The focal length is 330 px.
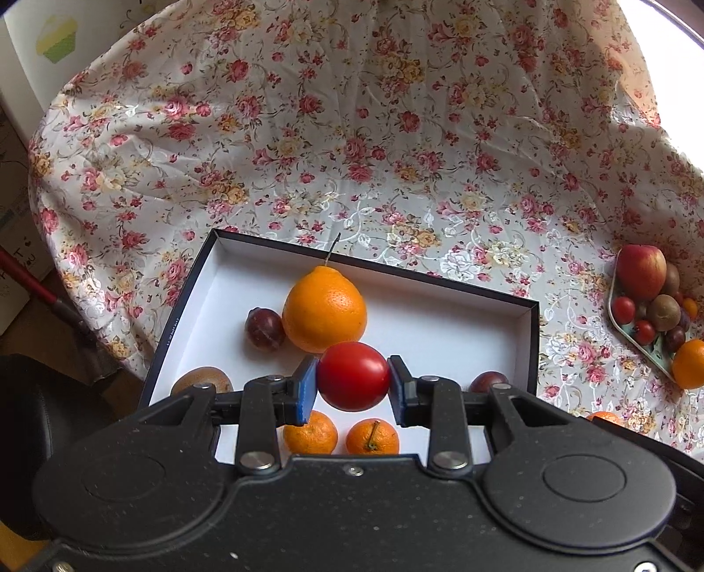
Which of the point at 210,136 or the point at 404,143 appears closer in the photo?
the point at 210,136

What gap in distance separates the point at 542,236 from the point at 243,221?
358mm

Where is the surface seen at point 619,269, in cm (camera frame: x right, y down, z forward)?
(33.2, -2.2, 31.6)

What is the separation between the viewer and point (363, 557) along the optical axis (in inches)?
1.48

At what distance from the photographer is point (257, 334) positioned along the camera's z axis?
0.261m

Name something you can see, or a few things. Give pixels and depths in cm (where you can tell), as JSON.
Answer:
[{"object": "kiwi", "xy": [203, 377]}, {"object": "black-rimmed box", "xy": [462, 326], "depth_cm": 29.4}, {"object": "red tomato", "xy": [352, 374], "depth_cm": 13.1}]

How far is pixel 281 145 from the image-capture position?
353 millimetres

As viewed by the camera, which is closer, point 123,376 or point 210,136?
point 210,136

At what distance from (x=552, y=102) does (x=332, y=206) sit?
0.305 meters

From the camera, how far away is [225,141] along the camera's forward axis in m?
0.318

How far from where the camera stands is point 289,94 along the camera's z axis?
1.040ft

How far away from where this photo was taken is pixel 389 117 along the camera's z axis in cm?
34.0

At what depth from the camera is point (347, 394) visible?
131 mm

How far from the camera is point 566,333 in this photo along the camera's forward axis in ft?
0.977

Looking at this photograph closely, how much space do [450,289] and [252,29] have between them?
0.311 m

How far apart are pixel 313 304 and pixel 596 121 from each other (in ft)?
1.294

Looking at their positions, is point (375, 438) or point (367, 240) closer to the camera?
point (375, 438)

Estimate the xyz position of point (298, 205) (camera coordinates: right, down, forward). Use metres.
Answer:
(-0.065, -0.092, 0.364)
